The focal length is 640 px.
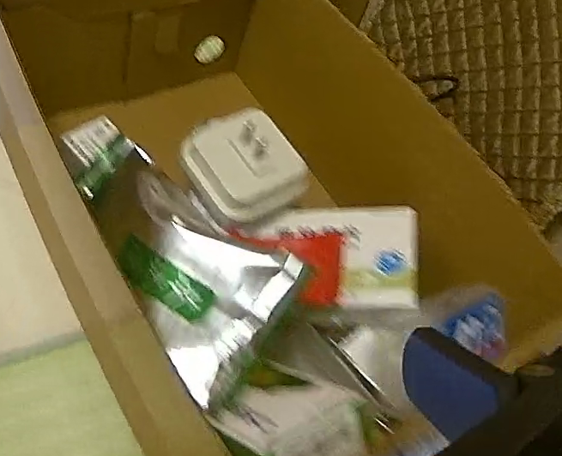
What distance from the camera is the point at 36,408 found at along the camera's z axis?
0.340 m

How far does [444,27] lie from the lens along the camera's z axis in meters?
0.912

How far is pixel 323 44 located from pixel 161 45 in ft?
0.374

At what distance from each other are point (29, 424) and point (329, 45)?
312 millimetres

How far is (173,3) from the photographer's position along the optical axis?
1.372 feet

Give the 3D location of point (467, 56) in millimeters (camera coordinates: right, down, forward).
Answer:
(275, -245, 892)

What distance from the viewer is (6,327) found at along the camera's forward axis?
363 mm

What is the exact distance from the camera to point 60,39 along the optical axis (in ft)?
1.286

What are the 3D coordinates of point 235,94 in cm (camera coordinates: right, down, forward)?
(-3.5, -10.4, 49.7)

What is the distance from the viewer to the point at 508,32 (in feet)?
2.695

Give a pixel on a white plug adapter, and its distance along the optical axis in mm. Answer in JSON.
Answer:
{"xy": [242, 165], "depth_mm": 368}

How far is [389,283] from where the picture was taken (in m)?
0.345

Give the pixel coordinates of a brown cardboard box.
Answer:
(389,76)

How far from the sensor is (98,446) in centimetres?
33.8

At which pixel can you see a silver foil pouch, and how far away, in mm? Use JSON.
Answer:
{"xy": [210, 291], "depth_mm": 313}

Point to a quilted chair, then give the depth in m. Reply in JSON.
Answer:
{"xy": [546, 24], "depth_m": 0.767}

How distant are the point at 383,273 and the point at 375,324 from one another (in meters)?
0.028
